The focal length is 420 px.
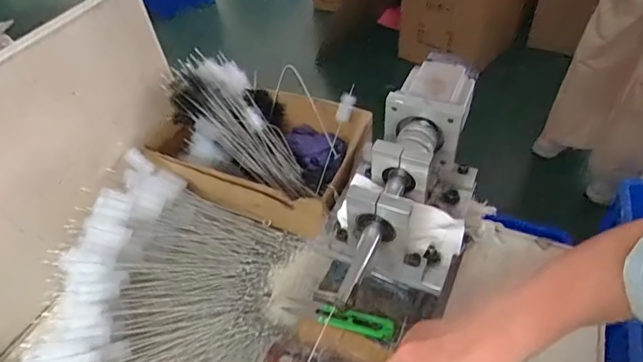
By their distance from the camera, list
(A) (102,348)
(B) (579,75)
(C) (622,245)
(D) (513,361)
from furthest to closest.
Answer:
(B) (579,75) > (A) (102,348) > (C) (622,245) > (D) (513,361)

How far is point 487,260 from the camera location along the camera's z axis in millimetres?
532

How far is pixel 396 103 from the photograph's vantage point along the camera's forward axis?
0.478 m

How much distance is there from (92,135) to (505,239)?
54.5 cm

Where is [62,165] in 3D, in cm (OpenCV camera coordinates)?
(-31.3, -1.9, 51.5)

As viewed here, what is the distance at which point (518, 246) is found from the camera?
0.542 m

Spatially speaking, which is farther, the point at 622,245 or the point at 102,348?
the point at 102,348

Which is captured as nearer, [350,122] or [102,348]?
[102,348]

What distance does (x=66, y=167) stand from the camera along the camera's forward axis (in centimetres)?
51.8

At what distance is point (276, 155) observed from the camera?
0.607 meters

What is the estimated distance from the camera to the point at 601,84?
1393mm

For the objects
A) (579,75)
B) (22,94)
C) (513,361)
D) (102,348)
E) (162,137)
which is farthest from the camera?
(579,75)

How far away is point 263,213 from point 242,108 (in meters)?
0.160

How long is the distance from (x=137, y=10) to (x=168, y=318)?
39.7 cm

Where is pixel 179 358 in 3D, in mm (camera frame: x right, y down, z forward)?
(-148, 185, 443)

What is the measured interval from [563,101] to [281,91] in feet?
3.988

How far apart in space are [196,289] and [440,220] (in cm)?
29.4

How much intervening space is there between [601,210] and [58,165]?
72.85 inches

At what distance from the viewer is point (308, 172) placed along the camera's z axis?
625 mm

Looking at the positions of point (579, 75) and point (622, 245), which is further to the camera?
point (579, 75)

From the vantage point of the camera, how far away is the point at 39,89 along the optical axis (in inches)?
19.03

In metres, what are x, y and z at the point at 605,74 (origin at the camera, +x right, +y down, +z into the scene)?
(0.915, -0.342, 1.367)

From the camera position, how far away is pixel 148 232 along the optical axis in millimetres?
527
